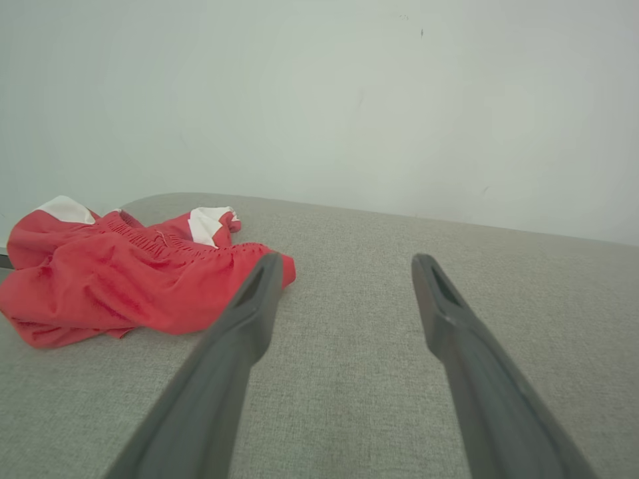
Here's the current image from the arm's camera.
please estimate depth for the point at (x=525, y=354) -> 0.231 meters.
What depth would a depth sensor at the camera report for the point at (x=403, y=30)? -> 0.509 meters.
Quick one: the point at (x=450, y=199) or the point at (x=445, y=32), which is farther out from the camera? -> The point at (x=450, y=199).
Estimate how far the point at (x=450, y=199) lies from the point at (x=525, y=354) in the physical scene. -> 0.440 meters.
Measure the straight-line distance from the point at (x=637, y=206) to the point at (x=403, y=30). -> 0.577 meters.
